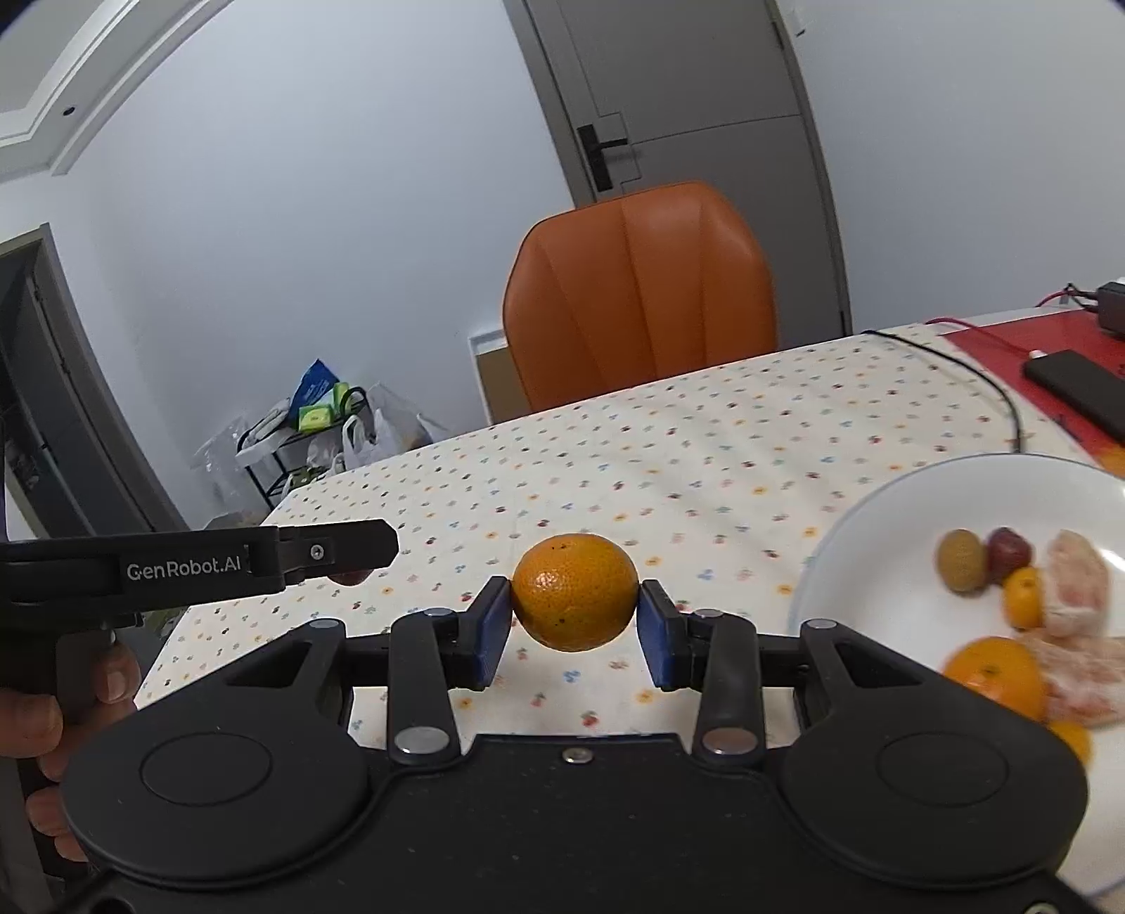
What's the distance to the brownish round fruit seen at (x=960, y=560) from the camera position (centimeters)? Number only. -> 17.8
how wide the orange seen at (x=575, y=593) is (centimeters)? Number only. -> 3.2
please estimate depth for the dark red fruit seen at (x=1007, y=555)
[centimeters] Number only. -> 16.6
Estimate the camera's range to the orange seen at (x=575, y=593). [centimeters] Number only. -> 12.6
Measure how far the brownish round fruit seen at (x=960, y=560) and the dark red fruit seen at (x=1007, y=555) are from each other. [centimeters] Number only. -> 2.4
